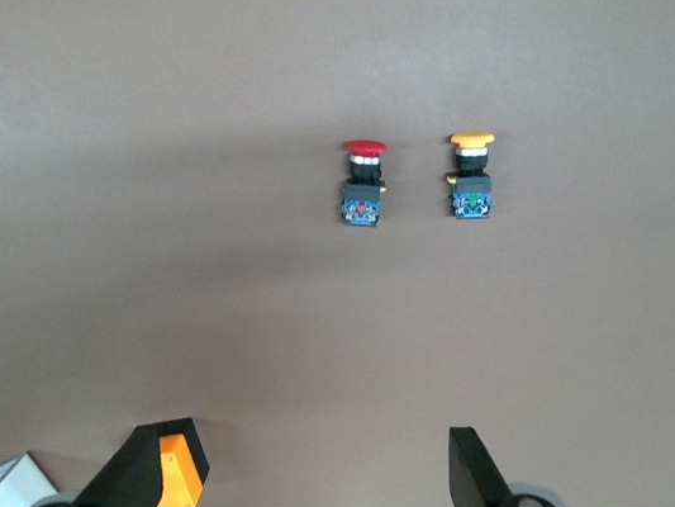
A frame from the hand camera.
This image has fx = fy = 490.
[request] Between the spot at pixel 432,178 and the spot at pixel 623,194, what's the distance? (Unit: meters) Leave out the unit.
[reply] 0.187
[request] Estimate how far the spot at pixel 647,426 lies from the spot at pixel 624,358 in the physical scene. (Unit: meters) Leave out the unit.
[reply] 0.096
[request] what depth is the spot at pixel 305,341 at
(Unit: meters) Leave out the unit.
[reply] 0.531
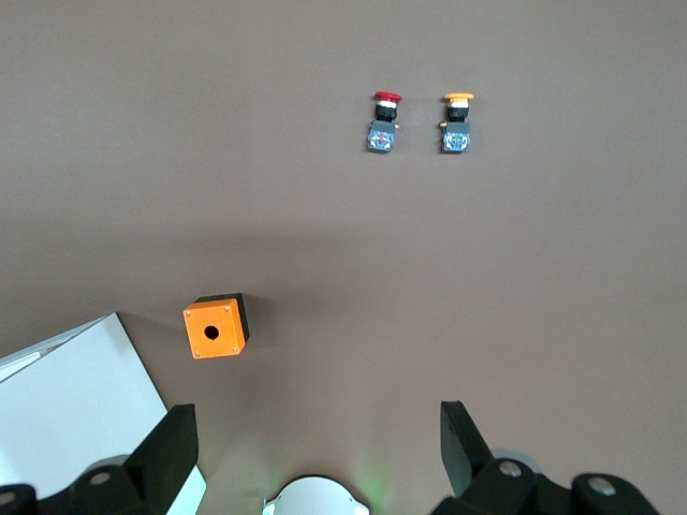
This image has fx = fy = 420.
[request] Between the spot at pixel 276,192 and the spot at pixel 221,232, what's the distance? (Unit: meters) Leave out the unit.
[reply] 0.106
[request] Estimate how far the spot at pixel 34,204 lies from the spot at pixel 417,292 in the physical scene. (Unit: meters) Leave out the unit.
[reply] 0.608
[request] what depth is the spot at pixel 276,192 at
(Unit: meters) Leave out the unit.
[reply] 0.621
